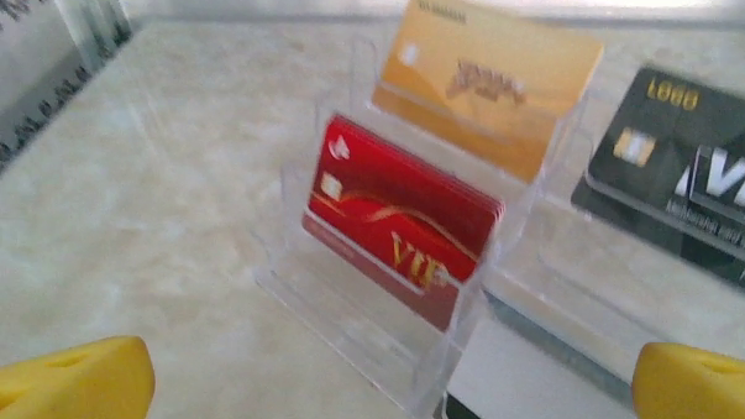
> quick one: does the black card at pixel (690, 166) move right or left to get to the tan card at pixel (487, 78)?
left
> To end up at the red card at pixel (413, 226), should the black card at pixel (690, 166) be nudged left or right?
left
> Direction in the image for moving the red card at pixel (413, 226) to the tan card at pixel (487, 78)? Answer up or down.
up
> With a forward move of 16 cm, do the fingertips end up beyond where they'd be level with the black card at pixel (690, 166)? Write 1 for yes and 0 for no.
1
